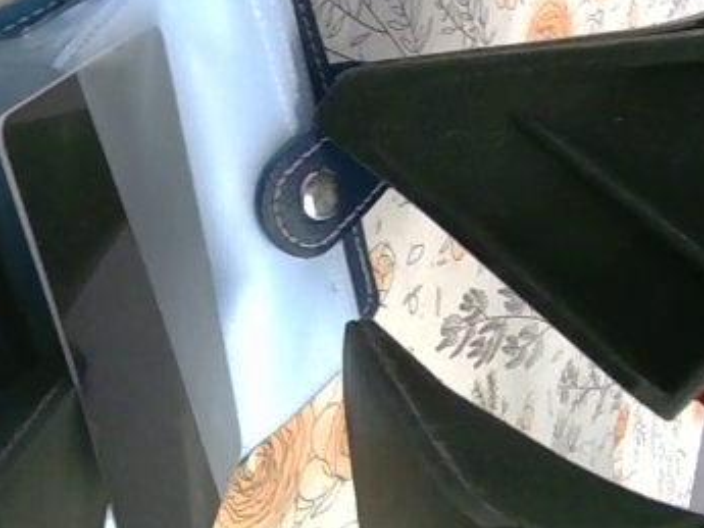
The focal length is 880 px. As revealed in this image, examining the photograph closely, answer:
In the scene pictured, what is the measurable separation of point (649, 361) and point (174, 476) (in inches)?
3.27

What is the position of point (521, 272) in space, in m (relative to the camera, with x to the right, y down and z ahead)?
(0.029, 0.001, 0.159)

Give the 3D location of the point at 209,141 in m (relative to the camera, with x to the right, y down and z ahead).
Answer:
(-0.025, -0.021, 0.150)

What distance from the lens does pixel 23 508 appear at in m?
0.085

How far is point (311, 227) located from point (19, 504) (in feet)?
0.320

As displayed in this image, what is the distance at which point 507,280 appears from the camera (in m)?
0.160

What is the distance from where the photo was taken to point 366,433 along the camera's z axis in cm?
13.4

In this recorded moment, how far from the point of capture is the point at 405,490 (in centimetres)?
10.2

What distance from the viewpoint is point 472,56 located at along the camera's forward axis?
15.7cm

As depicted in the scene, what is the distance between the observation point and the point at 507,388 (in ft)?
1.023

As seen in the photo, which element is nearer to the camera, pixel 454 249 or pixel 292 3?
pixel 292 3

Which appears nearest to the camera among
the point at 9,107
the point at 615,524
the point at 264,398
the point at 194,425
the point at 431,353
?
the point at 615,524

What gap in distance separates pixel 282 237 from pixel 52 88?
0.211 ft

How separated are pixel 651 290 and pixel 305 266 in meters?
0.065

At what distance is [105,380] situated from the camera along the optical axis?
126 mm

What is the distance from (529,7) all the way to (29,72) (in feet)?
0.660

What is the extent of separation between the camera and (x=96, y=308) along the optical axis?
122 mm

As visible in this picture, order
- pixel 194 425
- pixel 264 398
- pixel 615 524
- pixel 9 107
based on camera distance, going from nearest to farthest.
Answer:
pixel 615 524 < pixel 9 107 < pixel 194 425 < pixel 264 398

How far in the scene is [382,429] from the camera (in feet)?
0.387

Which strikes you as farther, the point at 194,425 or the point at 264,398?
the point at 264,398

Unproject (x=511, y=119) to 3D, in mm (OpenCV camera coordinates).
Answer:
(27, -25, 157)

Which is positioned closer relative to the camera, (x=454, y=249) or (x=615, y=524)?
(x=615, y=524)

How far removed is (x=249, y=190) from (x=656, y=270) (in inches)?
2.84
